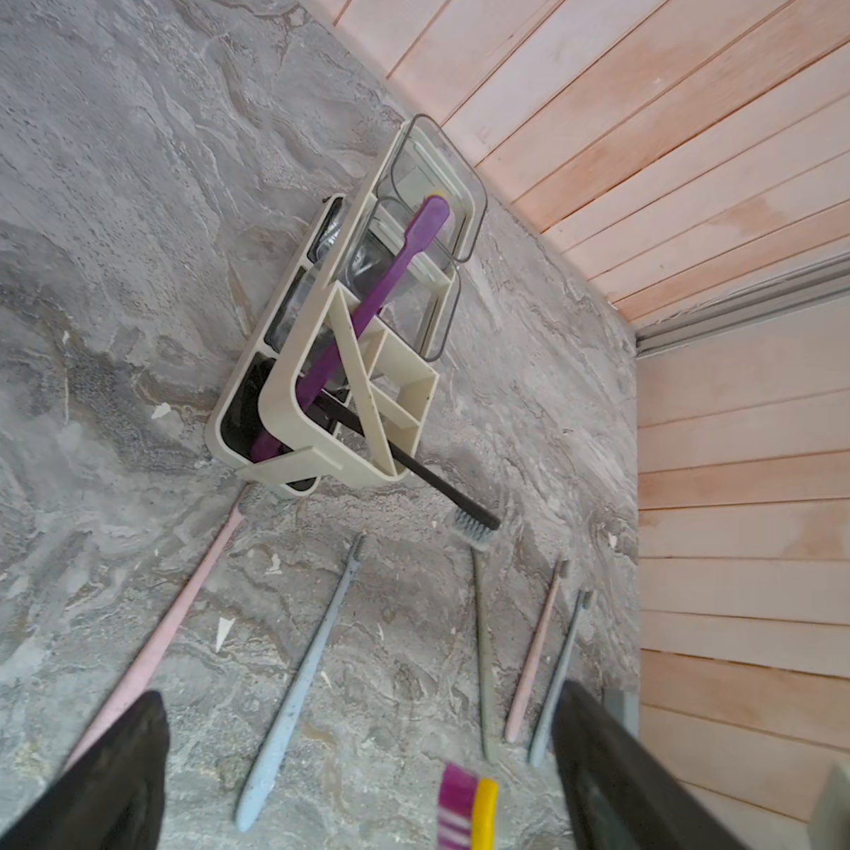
I need to point straight at the cream-white toothbrush holder @ (282, 401). How much left/right, how much up/down?
=> Slide 3.6 centimeters to the left and 0.1 centimeters up.
Tell me how much farther the gripper must advance to line up with the cream-white toothbrush holder @ (282, 401).
=> About 14.0 centimeters along the axis.
